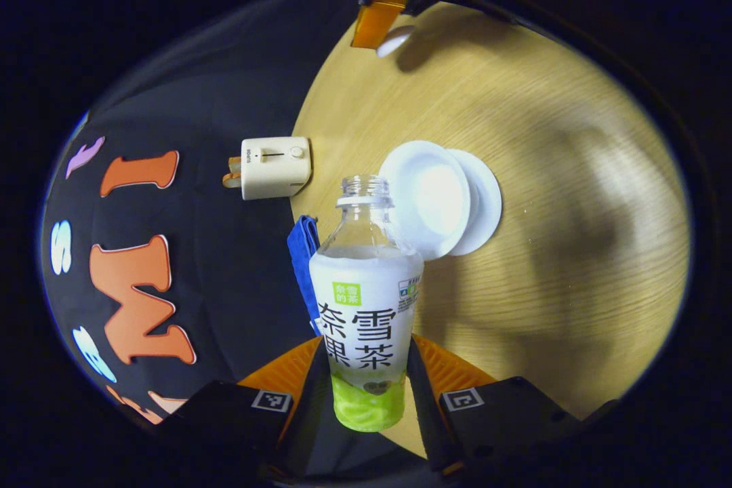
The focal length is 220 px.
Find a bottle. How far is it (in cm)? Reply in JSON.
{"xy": [365, 265], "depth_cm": 8.1}
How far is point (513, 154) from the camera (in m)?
0.098
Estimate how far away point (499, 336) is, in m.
0.123
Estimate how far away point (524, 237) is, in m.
0.105
